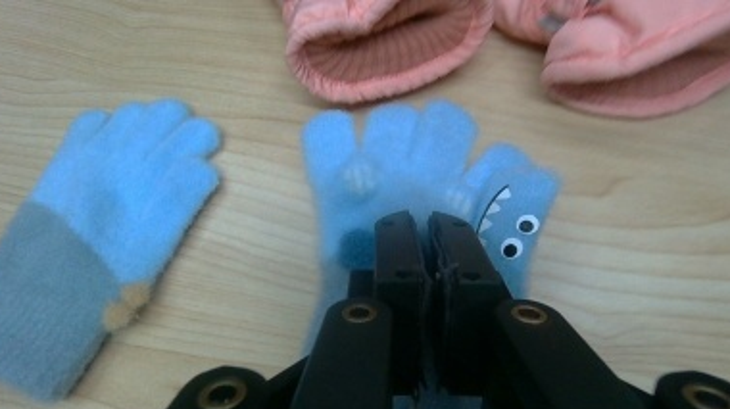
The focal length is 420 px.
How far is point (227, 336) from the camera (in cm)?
15.6
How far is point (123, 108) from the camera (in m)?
0.205
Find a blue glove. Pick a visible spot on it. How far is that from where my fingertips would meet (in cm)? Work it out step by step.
Where the fingertips would meet: pixel (410, 254), depth ≈ 11.2 cm
Blue glove: pixel (127, 181), depth ≈ 17.8 cm
Forward = object depth − fingertip depth = 17.8 − 11.2 = 6.6 cm
Right of the fingertips ≈ -11.6 cm
Down from the fingertips ≈ -2.7 cm
Distance = √(forward² + right² + down²) = √(6.6² + (-11.6)² + (-2.7)²) = 13.6 cm
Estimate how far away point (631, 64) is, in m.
0.166
